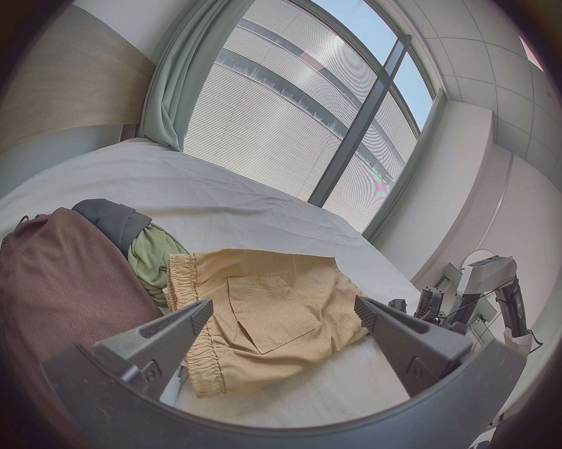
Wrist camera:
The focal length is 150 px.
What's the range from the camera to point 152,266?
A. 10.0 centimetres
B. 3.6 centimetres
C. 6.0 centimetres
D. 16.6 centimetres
D
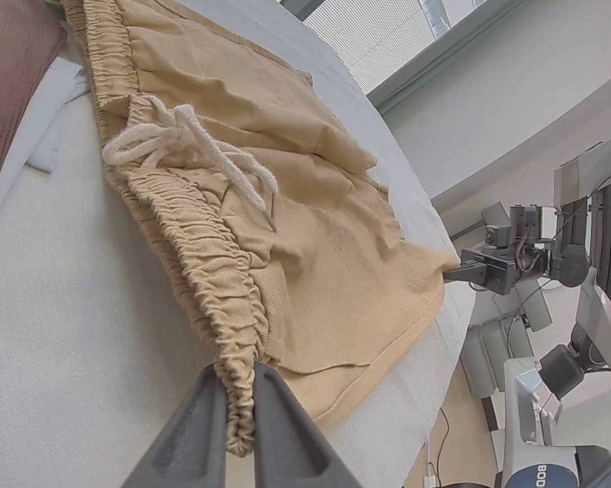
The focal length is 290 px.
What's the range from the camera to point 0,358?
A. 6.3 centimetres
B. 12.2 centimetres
A
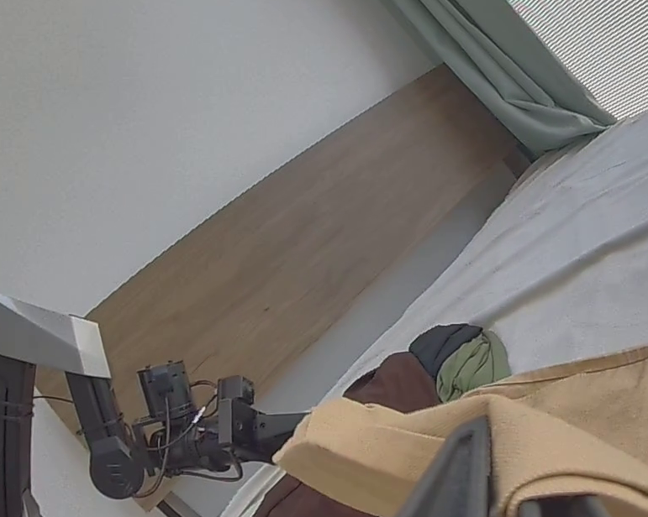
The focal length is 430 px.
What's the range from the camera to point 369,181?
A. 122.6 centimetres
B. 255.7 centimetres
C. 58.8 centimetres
A
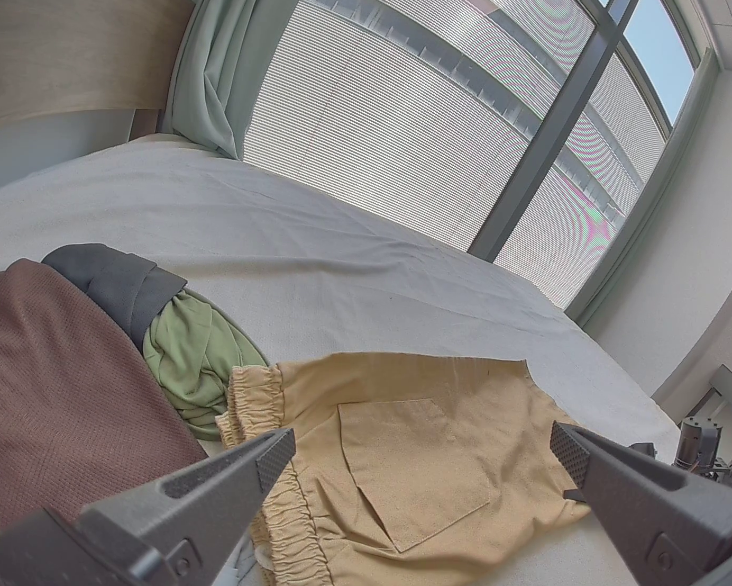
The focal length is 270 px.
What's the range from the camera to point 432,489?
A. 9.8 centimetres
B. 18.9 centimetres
B
